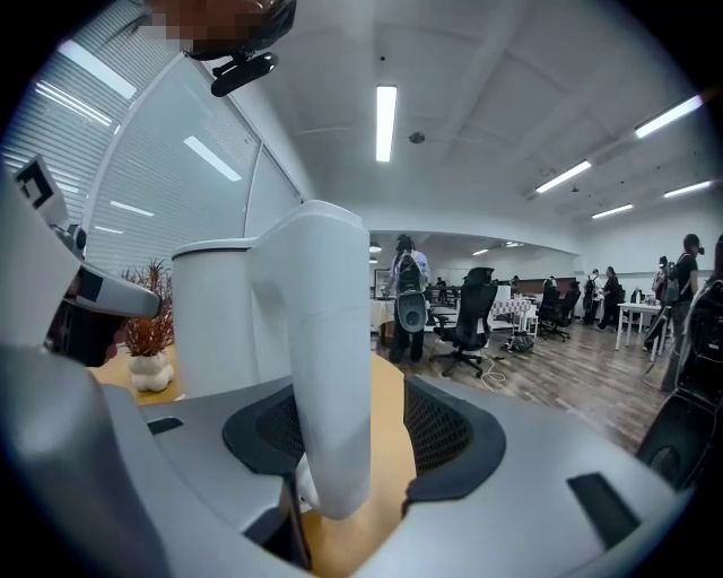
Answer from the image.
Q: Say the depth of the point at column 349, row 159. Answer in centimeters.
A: 296.8 centimeters
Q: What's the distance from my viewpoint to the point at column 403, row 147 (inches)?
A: 105.5 inches
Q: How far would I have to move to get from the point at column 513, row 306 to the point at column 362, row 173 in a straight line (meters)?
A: 4.012 meters
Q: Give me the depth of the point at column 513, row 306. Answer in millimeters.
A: 2318 millimeters
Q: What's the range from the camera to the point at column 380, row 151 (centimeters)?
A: 199.9 centimeters
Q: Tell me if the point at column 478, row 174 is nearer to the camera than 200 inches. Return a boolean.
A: true
